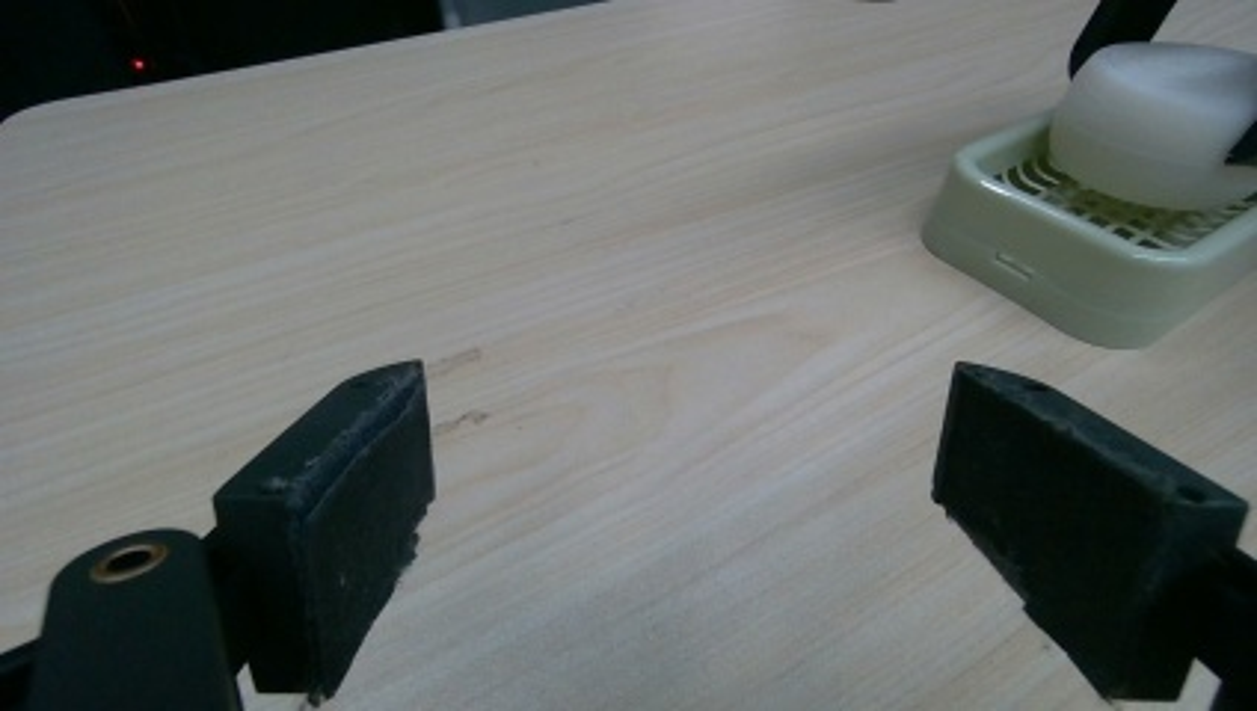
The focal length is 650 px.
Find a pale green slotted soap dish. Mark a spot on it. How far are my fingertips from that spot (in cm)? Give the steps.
Where the fingertips would meet: pixel (683, 398), depth ≈ 11.4 cm
Pale green slotted soap dish: pixel (1116, 265), depth ≈ 19.8 cm
Forward = object depth - fingertip depth = 19.8 - 11.4 = 8.4 cm
Right of the fingertips ≈ 14.2 cm
Down from the fingertips ≈ -3.6 cm
Distance = sqrt(forward^2 + right^2 + down^2) = sqrt(8.4^2 + 14.2^2 + (-3.6)^2) = 16.9 cm
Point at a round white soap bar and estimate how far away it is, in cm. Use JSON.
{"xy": [1154, 114], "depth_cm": 20.5}
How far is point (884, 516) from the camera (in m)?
0.17
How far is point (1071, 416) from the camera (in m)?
0.08
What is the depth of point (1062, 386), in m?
0.20
